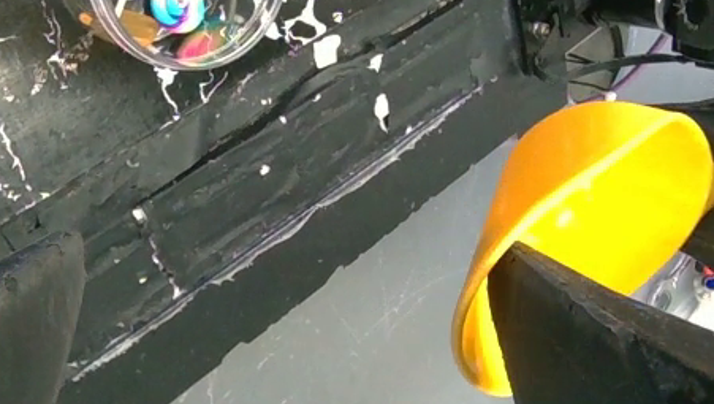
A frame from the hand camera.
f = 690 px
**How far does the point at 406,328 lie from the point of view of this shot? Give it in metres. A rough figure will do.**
Around 0.52m

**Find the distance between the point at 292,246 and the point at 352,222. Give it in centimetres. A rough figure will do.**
Around 5cm

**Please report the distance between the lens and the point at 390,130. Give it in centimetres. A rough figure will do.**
Around 44cm

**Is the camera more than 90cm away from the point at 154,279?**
No

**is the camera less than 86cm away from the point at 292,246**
Yes

